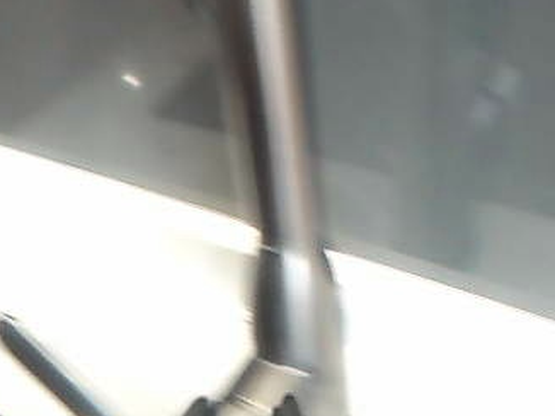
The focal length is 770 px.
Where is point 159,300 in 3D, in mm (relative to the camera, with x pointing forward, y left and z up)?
(449, 66, -52)

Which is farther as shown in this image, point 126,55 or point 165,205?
point 165,205

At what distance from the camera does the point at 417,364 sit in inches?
14.95

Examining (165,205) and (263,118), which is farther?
(165,205)

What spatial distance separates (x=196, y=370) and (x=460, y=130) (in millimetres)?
195

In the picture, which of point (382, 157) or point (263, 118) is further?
point (382, 157)

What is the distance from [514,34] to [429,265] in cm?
13.0

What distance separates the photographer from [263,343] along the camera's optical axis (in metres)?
0.30

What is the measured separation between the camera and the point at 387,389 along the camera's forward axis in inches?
15.16

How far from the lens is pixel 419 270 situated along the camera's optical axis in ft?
1.18

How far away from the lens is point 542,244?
0.31 metres

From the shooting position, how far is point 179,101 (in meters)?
0.37

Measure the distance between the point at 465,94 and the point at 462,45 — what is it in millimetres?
21

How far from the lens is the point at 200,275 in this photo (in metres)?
0.43

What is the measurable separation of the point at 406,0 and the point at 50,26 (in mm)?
196

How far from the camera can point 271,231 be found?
0.26m

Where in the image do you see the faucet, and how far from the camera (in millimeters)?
[261, 63], 220 millimeters

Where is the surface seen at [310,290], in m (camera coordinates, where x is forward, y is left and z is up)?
(0.282, -0.012, -0.029)
